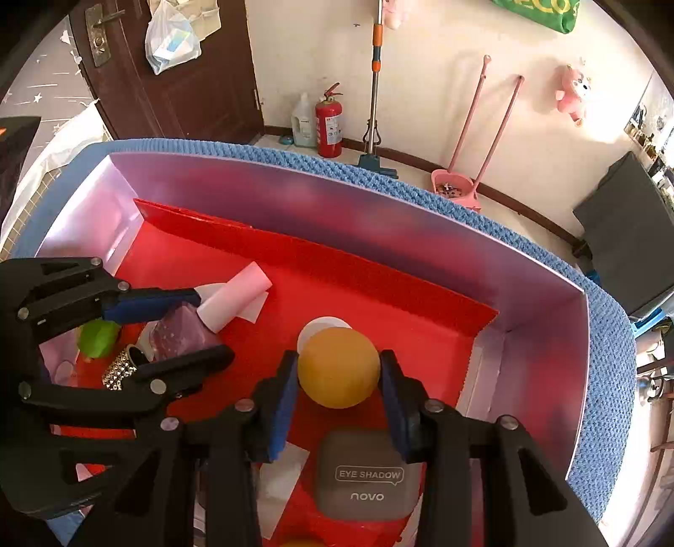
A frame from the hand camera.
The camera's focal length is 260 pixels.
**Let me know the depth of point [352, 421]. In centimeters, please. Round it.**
Depth: 12 cm.

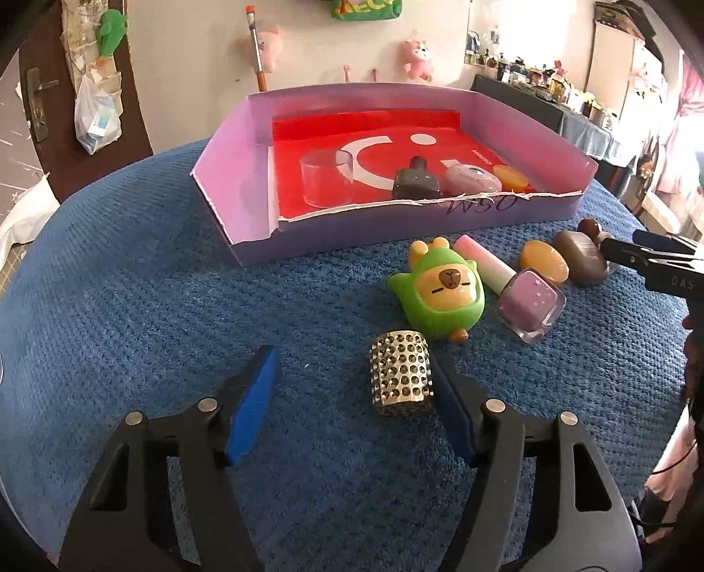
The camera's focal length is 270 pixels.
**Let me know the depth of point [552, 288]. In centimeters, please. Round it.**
Depth: 12 cm.

